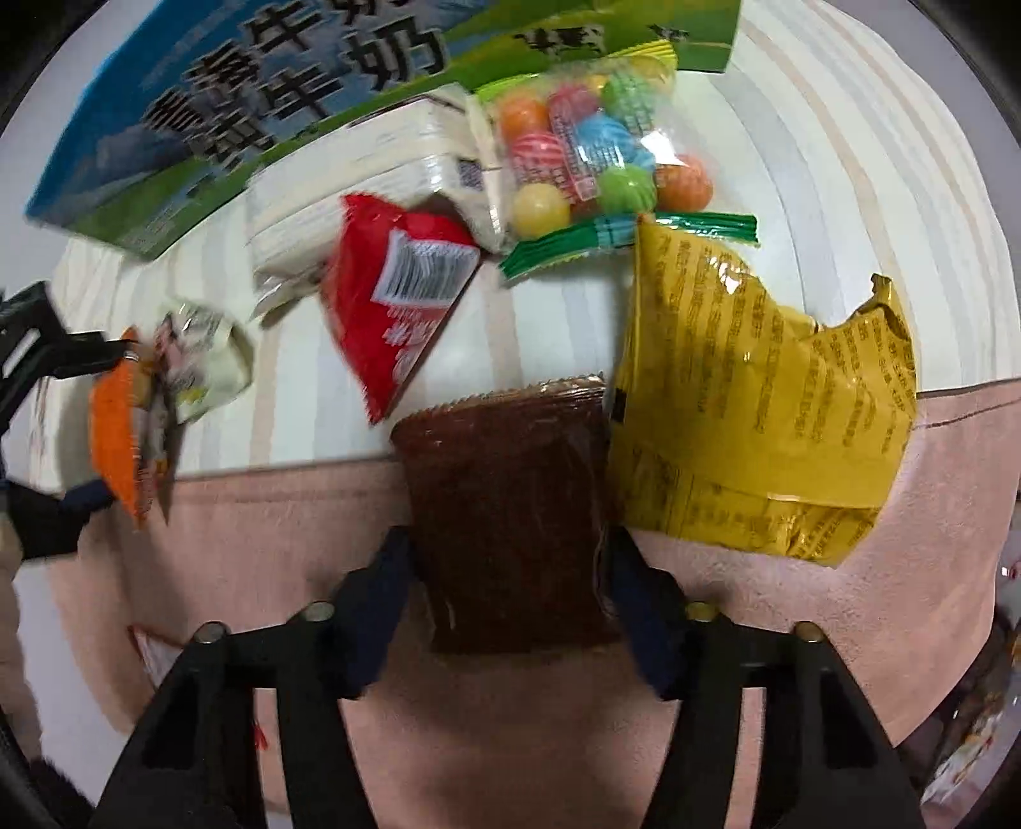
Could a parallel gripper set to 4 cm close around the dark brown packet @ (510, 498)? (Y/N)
N

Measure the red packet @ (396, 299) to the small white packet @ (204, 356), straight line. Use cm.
10.4 cm

